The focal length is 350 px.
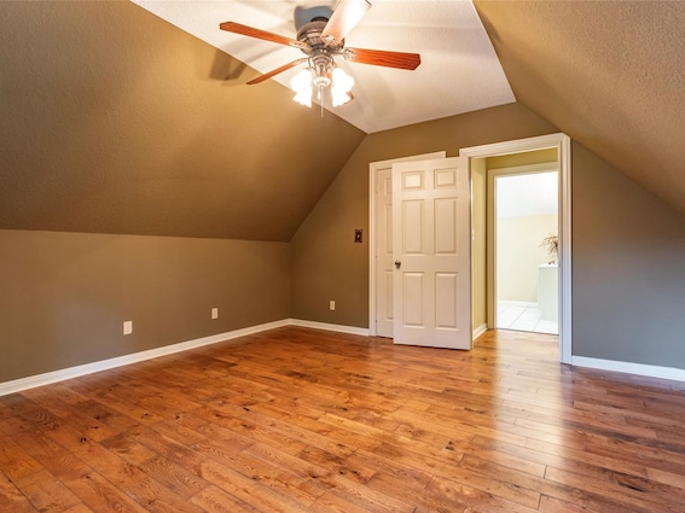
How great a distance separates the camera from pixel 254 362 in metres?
3.46

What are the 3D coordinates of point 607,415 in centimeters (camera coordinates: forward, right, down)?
(229, 172, 104)

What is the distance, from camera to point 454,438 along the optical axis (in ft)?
6.60

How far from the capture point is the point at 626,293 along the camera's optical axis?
3.12 metres

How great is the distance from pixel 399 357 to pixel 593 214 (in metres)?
2.28

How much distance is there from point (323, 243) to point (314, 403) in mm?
2784

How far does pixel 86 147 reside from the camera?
102 inches

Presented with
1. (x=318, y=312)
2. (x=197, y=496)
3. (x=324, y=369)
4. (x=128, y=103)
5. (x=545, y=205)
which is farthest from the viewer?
(x=545, y=205)

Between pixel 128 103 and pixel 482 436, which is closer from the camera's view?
pixel 482 436

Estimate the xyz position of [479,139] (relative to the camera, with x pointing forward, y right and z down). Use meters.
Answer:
(3.82, 1.48, -1.27)

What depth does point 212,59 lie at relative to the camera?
8.64ft

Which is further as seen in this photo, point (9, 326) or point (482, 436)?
point (9, 326)

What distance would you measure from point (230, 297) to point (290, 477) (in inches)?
121

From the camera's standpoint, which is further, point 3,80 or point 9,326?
point 9,326

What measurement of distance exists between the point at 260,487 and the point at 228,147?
2.85 metres

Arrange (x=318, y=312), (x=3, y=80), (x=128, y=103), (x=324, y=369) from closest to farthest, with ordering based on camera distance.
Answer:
(x=3, y=80)
(x=128, y=103)
(x=324, y=369)
(x=318, y=312)

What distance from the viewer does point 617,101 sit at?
6.48ft

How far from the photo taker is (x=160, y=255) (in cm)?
376

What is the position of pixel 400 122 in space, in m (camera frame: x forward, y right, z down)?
(4.21, 0.69, -1.60)

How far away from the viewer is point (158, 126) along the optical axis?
280 cm

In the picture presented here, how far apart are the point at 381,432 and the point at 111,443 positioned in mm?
1519

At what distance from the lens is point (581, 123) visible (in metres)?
2.73

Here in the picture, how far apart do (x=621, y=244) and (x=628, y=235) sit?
0.09 meters
